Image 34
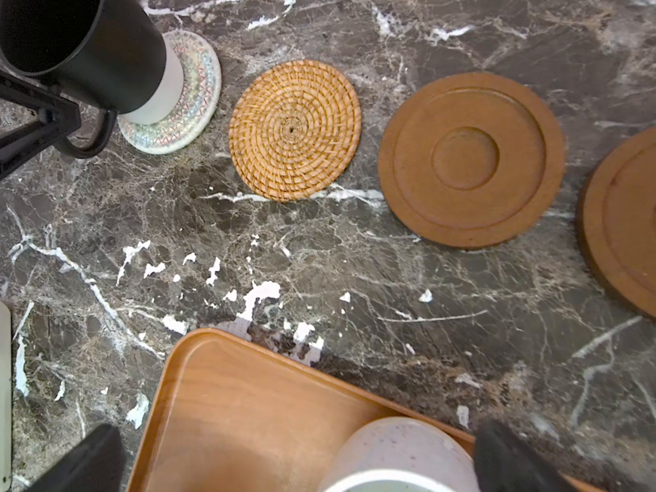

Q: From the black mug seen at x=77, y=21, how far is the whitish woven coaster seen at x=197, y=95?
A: 10 cm
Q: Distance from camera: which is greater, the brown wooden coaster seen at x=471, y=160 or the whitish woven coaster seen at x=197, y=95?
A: the whitish woven coaster
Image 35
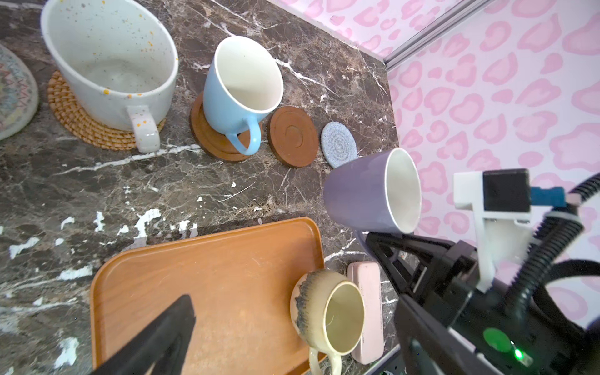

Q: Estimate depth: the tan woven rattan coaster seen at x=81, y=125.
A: 23 cm
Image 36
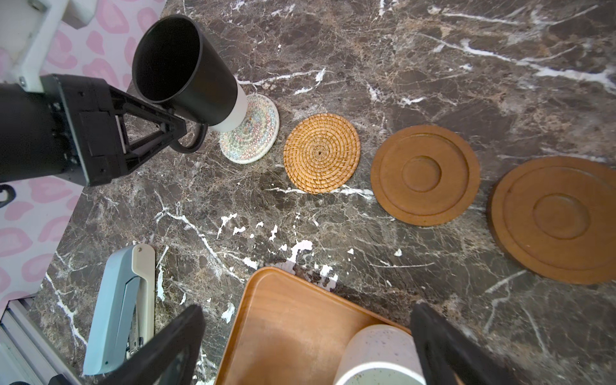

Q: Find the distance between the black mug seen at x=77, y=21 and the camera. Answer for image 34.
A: 26 cm
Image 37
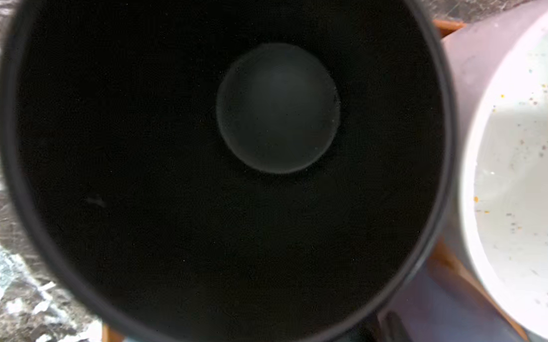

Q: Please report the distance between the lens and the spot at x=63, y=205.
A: 8 cm
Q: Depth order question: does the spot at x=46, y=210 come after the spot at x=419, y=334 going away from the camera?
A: nope
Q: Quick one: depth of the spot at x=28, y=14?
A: 7 cm
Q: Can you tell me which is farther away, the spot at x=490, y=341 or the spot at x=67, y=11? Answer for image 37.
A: the spot at x=490, y=341
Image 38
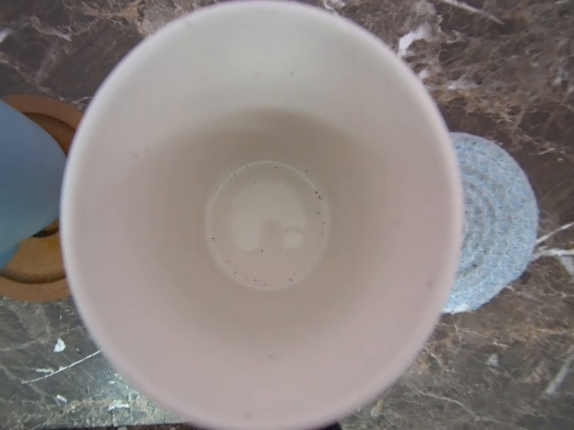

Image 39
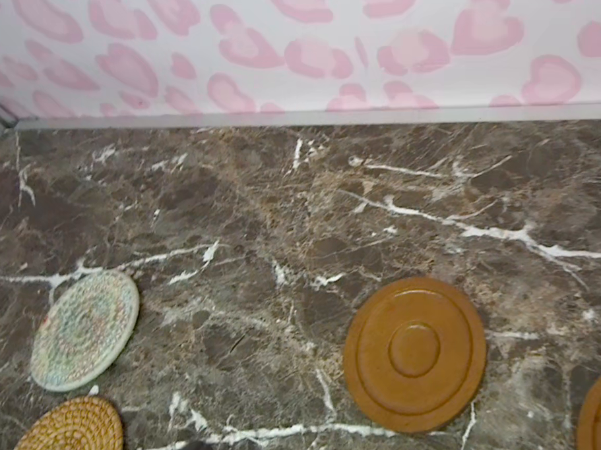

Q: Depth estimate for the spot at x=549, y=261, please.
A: 32 cm
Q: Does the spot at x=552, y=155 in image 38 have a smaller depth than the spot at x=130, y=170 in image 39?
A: yep
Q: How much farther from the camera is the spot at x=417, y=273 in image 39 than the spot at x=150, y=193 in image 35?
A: 11 cm
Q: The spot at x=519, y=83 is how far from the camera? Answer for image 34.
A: 25 cm
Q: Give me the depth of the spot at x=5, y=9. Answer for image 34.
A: 22 cm
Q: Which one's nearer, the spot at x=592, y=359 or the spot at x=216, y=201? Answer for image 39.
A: the spot at x=592, y=359
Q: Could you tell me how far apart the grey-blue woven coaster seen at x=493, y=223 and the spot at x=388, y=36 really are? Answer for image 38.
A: 12 cm
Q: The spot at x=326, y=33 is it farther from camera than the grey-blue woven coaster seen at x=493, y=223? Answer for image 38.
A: nope
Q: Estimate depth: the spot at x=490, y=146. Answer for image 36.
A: 23 cm
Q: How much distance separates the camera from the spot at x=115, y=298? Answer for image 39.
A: 49 cm
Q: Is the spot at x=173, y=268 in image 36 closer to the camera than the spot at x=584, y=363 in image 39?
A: nope
